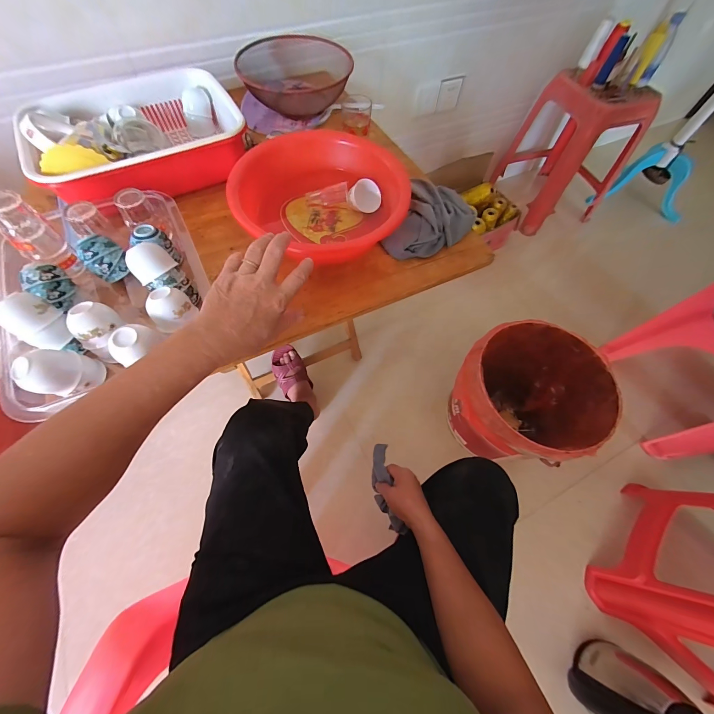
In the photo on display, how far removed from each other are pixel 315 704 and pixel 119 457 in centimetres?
23.1

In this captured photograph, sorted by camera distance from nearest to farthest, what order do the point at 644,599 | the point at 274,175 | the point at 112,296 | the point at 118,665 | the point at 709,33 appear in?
the point at 118,665 < the point at 112,296 < the point at 274,175 < the point at 644,599 < the point at 709,33

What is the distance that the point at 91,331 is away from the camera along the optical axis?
35.7 cm

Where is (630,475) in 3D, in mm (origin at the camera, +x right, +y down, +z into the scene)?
(836, 363, 926)

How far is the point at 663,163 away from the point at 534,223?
574 millimetres

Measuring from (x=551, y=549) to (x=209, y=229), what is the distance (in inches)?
43.14

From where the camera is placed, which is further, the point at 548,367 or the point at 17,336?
the point at 548,367

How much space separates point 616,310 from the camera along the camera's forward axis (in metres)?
1.087

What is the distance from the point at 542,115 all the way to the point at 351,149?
130.7 centimetres

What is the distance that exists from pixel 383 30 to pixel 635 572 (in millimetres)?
1425

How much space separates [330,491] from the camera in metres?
0.814

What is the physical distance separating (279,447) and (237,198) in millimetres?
379

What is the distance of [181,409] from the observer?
0.939 m

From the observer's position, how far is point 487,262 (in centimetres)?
53.5

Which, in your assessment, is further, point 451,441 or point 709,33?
point 709,33

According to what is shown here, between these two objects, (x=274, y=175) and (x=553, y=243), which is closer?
(x=274, y=175)

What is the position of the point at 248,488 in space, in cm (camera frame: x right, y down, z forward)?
(-15.6, 18.9, 43.4)

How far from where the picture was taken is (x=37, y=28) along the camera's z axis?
0.538 metres

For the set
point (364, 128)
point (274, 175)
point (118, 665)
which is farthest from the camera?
point (364, 128)

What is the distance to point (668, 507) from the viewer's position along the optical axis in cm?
72.3

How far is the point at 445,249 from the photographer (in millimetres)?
523

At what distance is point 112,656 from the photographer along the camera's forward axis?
30.7cm

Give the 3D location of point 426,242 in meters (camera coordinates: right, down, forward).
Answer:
(0.113, -0.188, 0.494)
